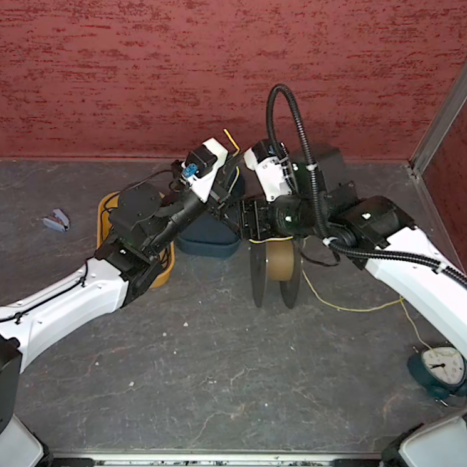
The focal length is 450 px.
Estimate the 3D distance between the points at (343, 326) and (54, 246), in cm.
67.2
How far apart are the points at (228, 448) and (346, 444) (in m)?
0.210
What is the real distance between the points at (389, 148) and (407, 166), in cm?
7.3
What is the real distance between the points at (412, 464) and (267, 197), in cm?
42.5
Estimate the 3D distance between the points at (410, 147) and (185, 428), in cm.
92.6
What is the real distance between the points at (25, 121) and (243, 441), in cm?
90.4
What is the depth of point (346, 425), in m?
0.823
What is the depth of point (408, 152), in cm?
125.5
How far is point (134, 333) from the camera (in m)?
0.934
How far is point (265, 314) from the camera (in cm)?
96.2
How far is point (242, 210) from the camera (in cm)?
67.6
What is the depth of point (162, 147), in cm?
123.4
